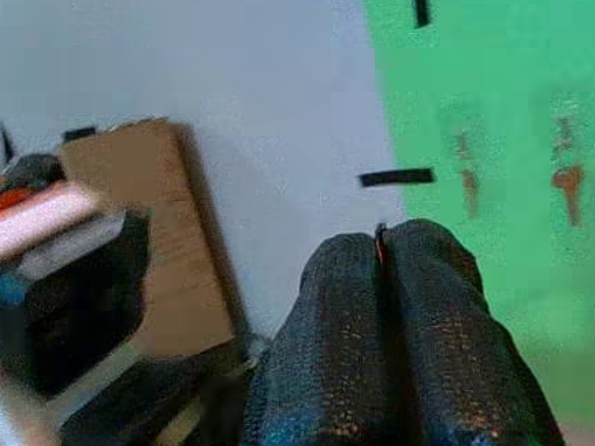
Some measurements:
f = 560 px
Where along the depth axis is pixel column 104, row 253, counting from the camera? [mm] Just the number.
153
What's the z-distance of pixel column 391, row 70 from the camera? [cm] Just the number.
53.2
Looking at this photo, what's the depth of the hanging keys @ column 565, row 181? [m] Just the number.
0.430
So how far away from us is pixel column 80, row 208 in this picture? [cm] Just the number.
16.0
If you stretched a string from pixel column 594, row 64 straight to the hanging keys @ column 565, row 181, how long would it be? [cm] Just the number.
9.3
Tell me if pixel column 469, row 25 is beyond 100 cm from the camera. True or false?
false
